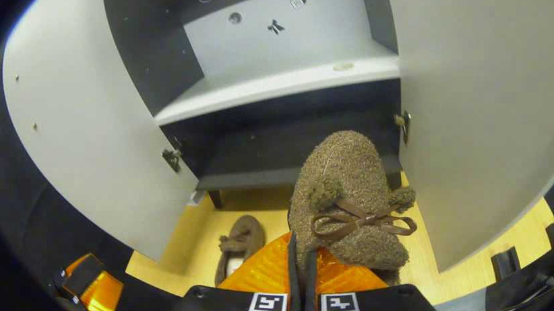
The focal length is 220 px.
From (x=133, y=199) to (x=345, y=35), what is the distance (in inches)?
24.66

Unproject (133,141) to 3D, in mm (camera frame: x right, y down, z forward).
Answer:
(-276, -25, 342)

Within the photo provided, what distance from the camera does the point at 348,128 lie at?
48.2 centimetres

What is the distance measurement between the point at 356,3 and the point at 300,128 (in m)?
0.404

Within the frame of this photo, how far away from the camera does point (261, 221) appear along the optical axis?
19.79 inches

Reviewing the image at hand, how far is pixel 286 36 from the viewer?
1.555ft

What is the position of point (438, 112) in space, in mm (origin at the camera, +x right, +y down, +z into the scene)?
(160, -47, 166)

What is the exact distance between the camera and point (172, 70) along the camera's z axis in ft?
1.516

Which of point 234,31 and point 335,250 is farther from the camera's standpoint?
point 234,31

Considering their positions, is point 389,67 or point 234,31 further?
point 234,31

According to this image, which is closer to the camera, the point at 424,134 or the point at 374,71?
the point at 424,134

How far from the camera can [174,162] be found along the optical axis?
1.420 ft

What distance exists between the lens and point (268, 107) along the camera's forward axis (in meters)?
0.587

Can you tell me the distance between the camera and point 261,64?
0.517m

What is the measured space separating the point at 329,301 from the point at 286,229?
1.379 ft

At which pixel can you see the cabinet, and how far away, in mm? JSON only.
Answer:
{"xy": [273, 93], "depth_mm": 312}

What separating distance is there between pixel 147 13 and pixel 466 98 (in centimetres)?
62.7

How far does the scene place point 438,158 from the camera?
185 mm
